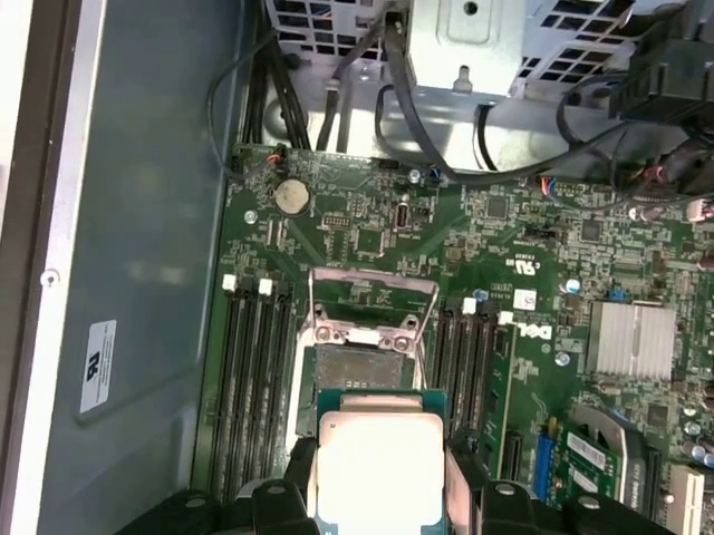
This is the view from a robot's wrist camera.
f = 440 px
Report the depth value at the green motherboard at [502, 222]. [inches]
10.5 in
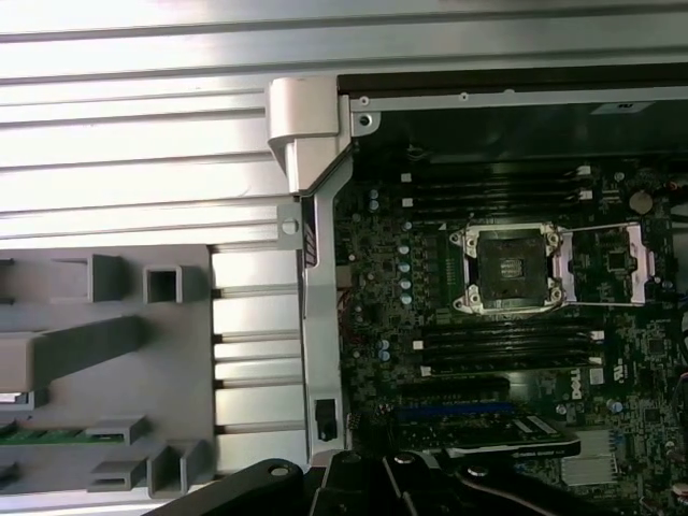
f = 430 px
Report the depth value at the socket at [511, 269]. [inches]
14.0 in
